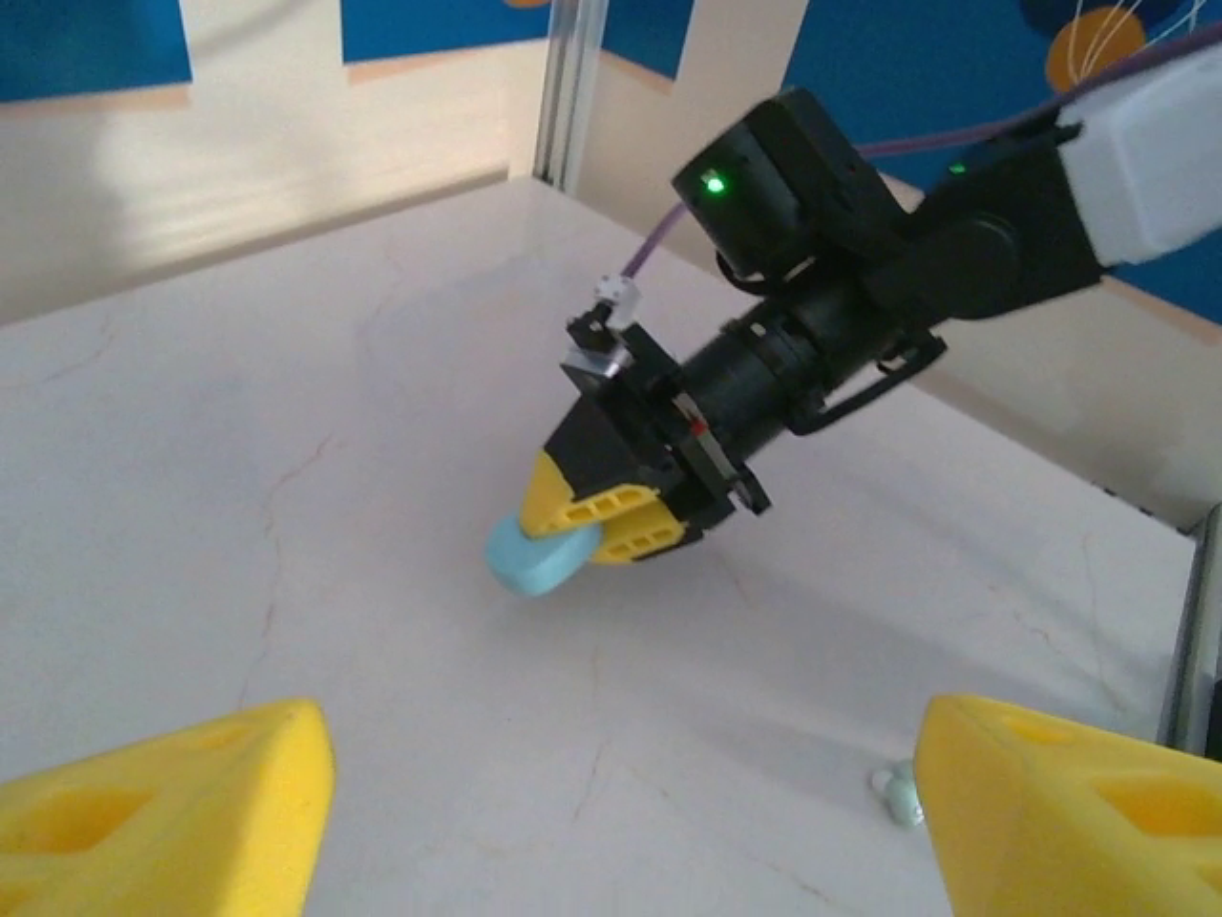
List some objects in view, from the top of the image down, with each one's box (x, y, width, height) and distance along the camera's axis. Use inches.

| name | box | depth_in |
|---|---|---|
| small white plastic object | [1058, 46, 164, 221] | 9.9 |
| small white plastic object | [869, 760, 55, 67] | 14.4 |

